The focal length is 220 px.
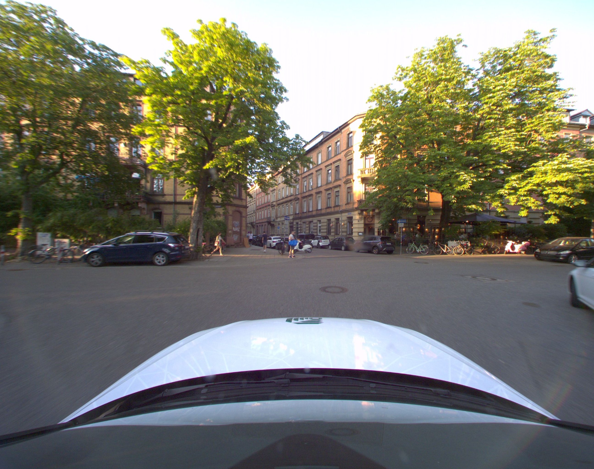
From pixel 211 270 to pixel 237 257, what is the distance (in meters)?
5.36

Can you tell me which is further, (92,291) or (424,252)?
(424,252)

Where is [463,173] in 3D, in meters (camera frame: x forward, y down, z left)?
(15.44, -4.08, -11.28)

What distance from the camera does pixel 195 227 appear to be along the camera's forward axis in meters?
13.1

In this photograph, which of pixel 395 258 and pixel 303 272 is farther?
pixel 395 258

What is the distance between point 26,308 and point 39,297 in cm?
98

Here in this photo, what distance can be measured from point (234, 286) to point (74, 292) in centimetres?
414

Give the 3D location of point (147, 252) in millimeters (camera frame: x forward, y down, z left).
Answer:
(10797, 900, 7485)

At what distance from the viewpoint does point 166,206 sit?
73.5 feet

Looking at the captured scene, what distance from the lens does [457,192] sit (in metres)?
14.3

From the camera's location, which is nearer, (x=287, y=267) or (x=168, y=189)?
(x=287, y=267)

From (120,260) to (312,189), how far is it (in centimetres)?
2864

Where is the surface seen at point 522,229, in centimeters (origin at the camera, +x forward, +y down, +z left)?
(1911, -28, -1905)

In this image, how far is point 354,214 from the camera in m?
26.5

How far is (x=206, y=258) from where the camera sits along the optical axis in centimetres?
1352

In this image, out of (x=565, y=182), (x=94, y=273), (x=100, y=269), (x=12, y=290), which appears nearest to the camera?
(x=12, y=290)

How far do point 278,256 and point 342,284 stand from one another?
993 centimetres

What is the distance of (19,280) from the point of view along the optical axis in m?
7.36

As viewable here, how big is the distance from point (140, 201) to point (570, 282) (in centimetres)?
2708

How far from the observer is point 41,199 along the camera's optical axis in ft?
50.3

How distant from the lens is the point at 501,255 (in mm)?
17565

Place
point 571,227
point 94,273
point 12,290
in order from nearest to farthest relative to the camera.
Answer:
1. point 12,290
2. point 94,273
3. point 571,227

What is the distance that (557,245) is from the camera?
14181 millimetres
